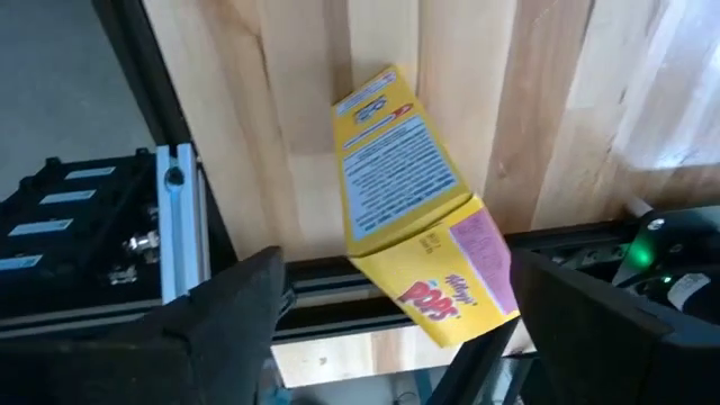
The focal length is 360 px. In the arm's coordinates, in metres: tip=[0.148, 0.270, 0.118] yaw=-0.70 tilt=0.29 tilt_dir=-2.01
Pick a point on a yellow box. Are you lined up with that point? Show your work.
Yellow box: pixel (417, 225)
Spot straight below the gripper: (400, 260)
Error right in the picture ≈ 0.005 m
Error up in the picture ≈ 0.011 m
Picture right, in the arm's axes = (cos(yaw), sin(yaw)) = (cos(-0.70), sin(-0.70)) = (0.765, -0.644)
Picture up, in the arm's axes = (-sin(yaw), cos(yaw)) = (0.644, 0.765)
Move = error right × picture right + error up × picture up = 0.005 × (0.765, -0.644) + 0.011 × (0.644, 0.765) = (0.011, 0.005) m
New position = tip + move = (0.148, 0.270) + (0.011, 0.005) = (0.159, 0.275) m
Length of the move = √(0.011² + 0.005²) = 0.012 m
Lined up (within 0.02 m)? 0.012 < 0.02, so yes
